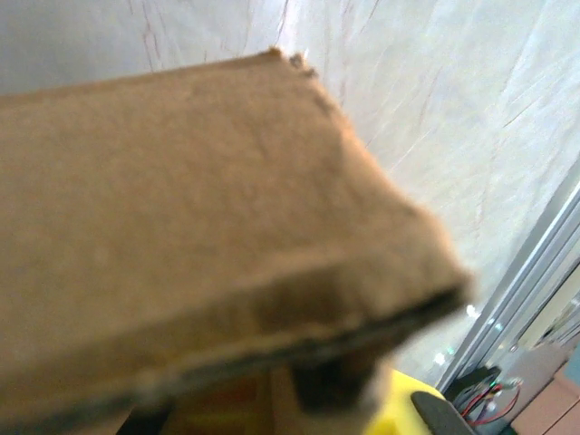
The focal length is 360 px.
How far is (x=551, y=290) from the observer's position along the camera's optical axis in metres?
0.30

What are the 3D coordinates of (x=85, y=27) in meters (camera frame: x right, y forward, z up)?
(-0.036, 0.063, 0.034)

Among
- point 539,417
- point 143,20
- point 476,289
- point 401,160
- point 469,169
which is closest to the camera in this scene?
point 143,20

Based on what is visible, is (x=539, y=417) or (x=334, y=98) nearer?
(x=334, y=98)

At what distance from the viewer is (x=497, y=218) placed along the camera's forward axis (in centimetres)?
18.5

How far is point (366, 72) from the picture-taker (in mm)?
97

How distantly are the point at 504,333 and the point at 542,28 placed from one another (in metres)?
0.27

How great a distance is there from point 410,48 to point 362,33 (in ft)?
0.06

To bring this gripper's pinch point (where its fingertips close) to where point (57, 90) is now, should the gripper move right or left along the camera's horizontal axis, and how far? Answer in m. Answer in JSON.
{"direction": "left", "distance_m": 0.044}

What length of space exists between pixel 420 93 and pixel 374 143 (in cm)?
2.1

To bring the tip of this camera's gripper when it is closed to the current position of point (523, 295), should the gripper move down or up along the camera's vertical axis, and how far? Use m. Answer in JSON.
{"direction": "down", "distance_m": 0.025}

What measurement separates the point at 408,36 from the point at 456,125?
0.04 meters

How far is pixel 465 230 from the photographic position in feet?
0.58

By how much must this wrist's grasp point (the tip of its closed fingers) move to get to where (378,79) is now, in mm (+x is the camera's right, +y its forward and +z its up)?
(25, 7, 74)

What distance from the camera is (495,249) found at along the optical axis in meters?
0.21

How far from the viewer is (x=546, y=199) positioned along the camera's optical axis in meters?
0.20

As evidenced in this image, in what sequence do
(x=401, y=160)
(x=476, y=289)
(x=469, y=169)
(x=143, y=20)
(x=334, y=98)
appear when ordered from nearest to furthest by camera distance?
(x=143, y=20)
(x=334, y=98)
(x=401, y=160)
(x=469, y=169)
(x=476, y=289)

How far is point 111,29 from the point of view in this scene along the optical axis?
6.5 centimetres

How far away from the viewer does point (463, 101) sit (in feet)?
0.40

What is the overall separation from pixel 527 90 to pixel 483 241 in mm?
85

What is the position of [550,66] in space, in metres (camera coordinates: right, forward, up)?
(0.102, 0.135, 0.058)

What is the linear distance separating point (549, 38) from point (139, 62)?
0.14 metres

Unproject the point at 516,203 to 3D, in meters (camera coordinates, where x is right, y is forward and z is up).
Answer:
(0.122, 0.187, 0.008)

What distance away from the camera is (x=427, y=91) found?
111mm

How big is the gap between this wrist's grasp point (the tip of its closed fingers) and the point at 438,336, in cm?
18.6

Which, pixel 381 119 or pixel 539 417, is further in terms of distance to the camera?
pixel 539 417
